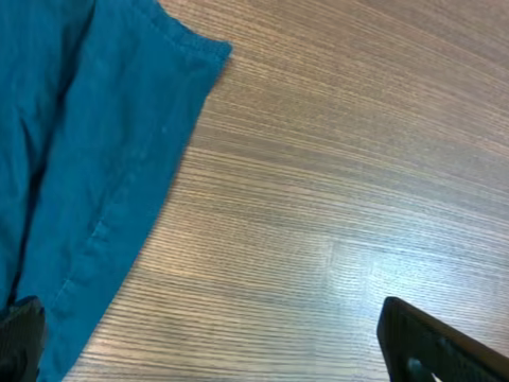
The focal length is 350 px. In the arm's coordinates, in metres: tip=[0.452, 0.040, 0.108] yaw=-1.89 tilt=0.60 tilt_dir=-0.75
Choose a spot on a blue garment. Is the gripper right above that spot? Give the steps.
Blue garment: at (40, 94)
Going straight down, the gripper lands at: (159, 261)
Error right in the image: about -0.066 m
Error up in the image: about 0.089 m
Image right, in the arm's axes = (cos(yaw), sin(yaw)) = (cos(-1.89), sin(-1.89)) = (-0.314, -0.949)
Image up, in the arm's axes = (-sin(yaw), cos(yaw)) = (0.949, -0.314)
Move = error right * image right + error up * image up = -0.066 * (-0.314, -0.949) + 0.089 * (0.949, -0.314) = (0.105, 0.035) m
Target = tip + move = (0.452, 0.040) + (0.105, 0.035) = (0.557, 0.075) m
Distance to move = sqrt(0.105^2 + 0.035^2) = 0.111 m
Lined up (within 0.02 m)? 0.111 >= 0.02, so no
